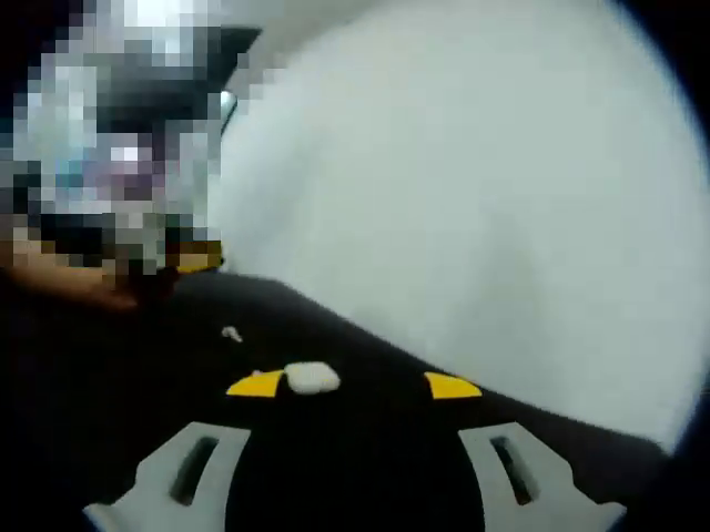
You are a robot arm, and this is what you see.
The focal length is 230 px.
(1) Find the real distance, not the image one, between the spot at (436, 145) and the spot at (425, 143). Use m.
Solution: About 0.030 m apart.
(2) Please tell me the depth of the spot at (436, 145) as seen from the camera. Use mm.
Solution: I'd say 463 mm.
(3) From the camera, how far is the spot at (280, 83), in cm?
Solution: 115.7 cm or so.
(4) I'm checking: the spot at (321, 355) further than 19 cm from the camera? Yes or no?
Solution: Yes.
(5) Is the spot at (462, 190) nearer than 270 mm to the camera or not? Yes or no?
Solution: No.
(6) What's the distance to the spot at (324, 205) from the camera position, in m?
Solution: The depth is 0.666 m.
